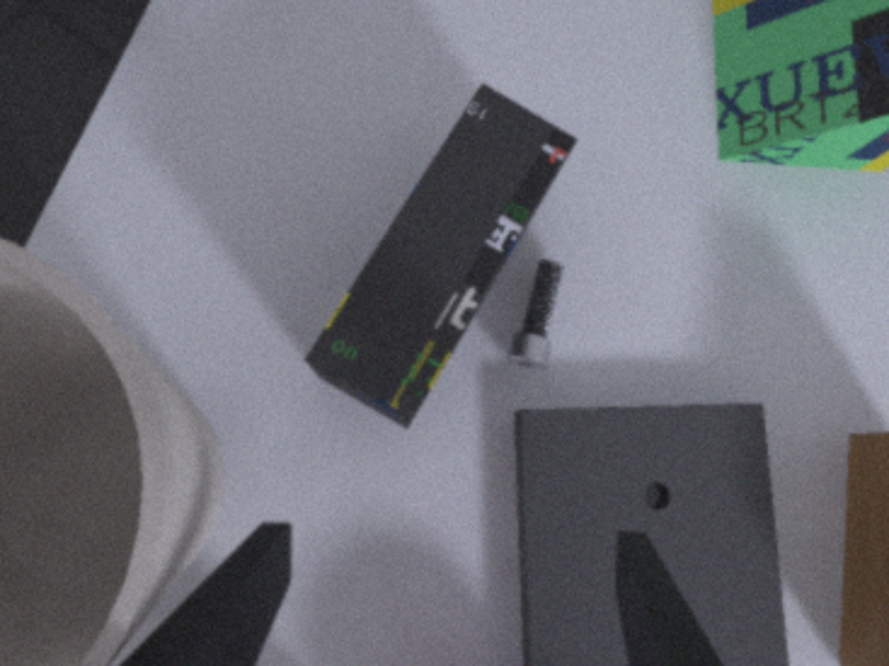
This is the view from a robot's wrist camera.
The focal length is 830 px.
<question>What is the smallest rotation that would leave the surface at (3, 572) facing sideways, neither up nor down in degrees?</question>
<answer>7</answer>
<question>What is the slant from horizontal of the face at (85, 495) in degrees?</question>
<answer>0</answer>
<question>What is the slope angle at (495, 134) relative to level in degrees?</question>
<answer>0</answer>
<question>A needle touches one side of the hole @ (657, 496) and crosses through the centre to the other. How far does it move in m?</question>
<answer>0.007</answer>
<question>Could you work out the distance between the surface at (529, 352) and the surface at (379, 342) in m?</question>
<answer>0.052</answer>
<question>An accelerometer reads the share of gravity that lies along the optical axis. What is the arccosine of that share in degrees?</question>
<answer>9</answer>
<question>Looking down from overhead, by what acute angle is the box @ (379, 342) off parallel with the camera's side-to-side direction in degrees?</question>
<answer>60</answer>
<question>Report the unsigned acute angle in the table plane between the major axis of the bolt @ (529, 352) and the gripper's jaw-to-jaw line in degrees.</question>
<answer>77</answer>
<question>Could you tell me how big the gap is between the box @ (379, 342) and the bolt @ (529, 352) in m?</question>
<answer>0.008</answer>
